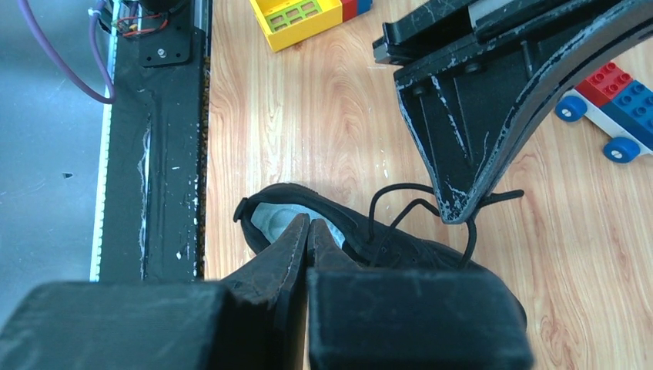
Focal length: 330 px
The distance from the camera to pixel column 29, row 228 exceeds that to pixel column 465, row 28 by 0.262 m.
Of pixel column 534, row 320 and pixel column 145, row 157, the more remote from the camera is pixel column 145, row 157.
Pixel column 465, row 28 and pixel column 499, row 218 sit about 0.268 m from each other.
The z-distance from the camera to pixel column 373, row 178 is 0.376 m.
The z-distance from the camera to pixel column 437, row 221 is 0.359 m.
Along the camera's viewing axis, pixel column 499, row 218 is 0.353 m out.
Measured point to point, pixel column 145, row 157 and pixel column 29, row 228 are 0.167 m apart.
